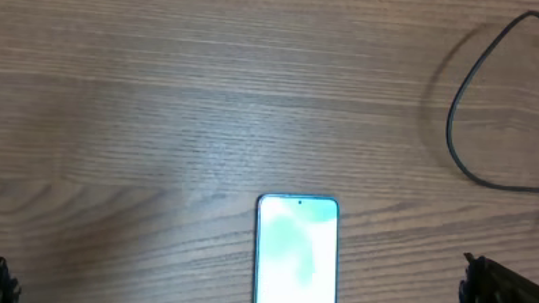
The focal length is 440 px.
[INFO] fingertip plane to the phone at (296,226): 0.242 m
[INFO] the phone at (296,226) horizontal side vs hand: right
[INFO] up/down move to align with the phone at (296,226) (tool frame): 0.178 m down
